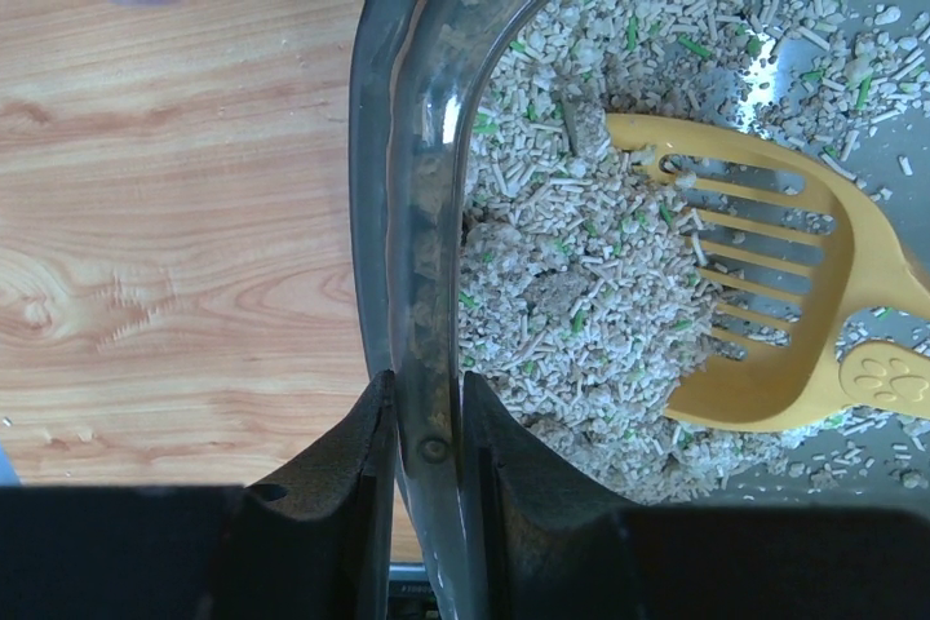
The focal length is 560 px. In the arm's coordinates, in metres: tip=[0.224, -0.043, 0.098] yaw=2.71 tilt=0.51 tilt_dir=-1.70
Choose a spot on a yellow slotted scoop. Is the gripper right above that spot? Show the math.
Yellow slotted scoop: at (775, 390)
Where the gripper would land: (464, 285)
Gap right in the image ~ 0.117 m
Gap up in the image ~ -0.029 m
Image right, in the arm's axes = (cos(yaw), sin(yaw)) = (cos(2.71), sin(2.71)) = (-0.908, 0.418)
Image up, in the arm's axes = (-sin(yaw), cos(yaw)) = (-0.418, -0.908)
Move = gap right * image right + gap up * image up = 0.117 * (-0.908, 0.418) + (-0.029) * (-0.418, -0.908) = (-0.094, 0.075) m
Goal = tip + move = (0.224, -0.043) + (-0.094, 0.075) = (0.130, 0.032) m
Length of the move = sqrt((-0.094)**2 + 0.075**2) = 0.120 m
Lined up (within 0.02 m)? 0.120 >= 0.02, so no
